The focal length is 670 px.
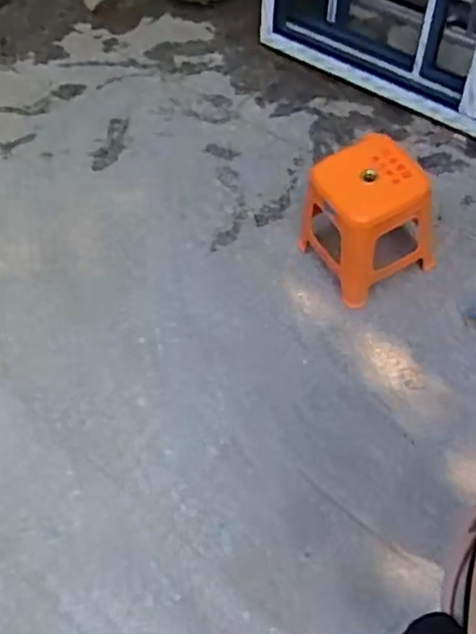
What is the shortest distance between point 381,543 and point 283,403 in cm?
43.1

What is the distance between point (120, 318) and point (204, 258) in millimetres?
302

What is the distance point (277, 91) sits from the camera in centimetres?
238.8

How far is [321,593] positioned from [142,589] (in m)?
0.408

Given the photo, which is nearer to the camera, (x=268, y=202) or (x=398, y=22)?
(x=268, y=202)

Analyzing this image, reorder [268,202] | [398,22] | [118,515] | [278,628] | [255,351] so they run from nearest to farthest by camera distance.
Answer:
[278,628]
[118,515]
[255,351]
[268,202]
[398,22]

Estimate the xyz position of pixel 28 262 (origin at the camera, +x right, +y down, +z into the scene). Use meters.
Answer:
(-0.613, -0.158, 2.052)

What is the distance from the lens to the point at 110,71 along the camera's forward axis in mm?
2559

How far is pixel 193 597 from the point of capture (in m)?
1.503

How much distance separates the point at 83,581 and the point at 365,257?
1055 mm

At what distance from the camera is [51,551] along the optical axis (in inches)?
63.28

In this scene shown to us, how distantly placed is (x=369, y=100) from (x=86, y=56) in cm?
107.9

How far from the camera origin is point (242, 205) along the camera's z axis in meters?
2.121

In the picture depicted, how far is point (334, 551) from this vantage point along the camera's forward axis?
1.528 metres

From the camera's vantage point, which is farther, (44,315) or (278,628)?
(44,315)

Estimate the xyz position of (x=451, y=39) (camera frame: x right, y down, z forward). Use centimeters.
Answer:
(76.9, -99.9, 242.5)

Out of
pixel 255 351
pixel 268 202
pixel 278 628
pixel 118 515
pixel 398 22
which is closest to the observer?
pixel 278 628

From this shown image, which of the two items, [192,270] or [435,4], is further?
[435,4]

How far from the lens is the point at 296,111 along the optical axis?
92.10 inches

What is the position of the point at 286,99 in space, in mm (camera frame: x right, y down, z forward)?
(173, -752, 2366)

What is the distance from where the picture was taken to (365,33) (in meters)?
2.590

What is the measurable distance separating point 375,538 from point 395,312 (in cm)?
62.4

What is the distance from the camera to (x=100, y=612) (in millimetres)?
1524
